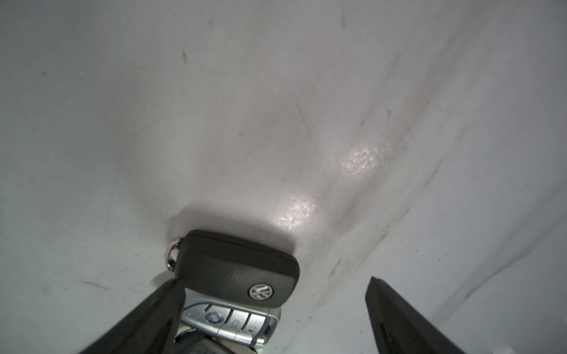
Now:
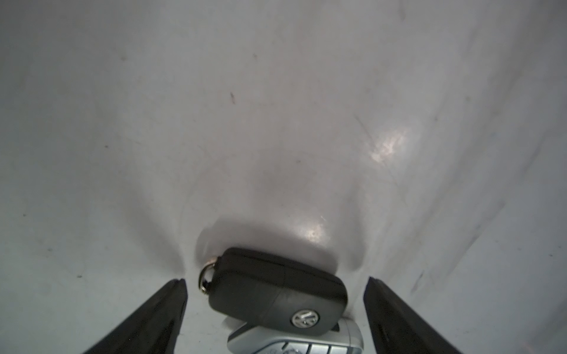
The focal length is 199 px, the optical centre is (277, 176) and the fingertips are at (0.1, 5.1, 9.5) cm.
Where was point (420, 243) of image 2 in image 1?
[340, 232]
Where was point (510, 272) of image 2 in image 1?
[409, 269]
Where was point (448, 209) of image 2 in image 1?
[365, 206]
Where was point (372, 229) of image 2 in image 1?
[302, 213]
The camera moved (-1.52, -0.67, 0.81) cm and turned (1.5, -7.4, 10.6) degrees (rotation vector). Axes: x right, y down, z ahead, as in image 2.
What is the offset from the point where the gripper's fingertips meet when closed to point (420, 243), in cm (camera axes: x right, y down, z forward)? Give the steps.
Same point in image 1: (340, 232)
Lens distortion: small
Corrected for the turn = (340, 232) rotated by (-1.5, 7.4, -10.6) degrees = (381, 225)
Parallax in x = 381 - 420 = -39 px
Pixels from centre = 381 - 277 = 104 px
Depth = (focal length * move right - pixels from centre * move ahead) / parallax = (199 * (-1.52) - 104 * 0.81) / (-39) = (-302.48 - 84.24) / (-39) = -386.72 / (-39) = 9.9 cm
Right of the camera ~ 7.2 cm
Down from the camera ~ 3.1 cm
From the fingertips = (right, down, depth) - fingertips = (7.2, 3.1, 9.9) - (0.1, 5.1, 9.5) = (7.1, -2.0, 0.4) cm
If I closed now, would that point be between the fingertips? no
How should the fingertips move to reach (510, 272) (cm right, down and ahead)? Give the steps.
Same point in image 1: (409, 269)
Lens distortion: small
Corrected for the turn = (409, 269) rotated by (-1.5, 7.4, -10.6) degrees = (470, 254)
Parallax in x = 470 - 510 = -40 px
Pixels from centre = 470 - 277 = 193 px
Depth = (focal length * move right - pixels from centre * move ahead) / parallax = (199 * (-1.52) - 193 * 0.81) / (-40) = (-302.48 - 156.33) / (-40) = -458.81 / (-40) = 11.5 cm
Right of the camera ~ 13.5 cm
Down from the camera ~ 5.1 cm
From the fingertips = (right, down, depth) - fingertips = (13.5, 5.1, 11.5) - (0.1, 5.1, 9.5) = (13.4, 0.0, 2.0) cm
If I closed now, would that point be between the fingertips? no
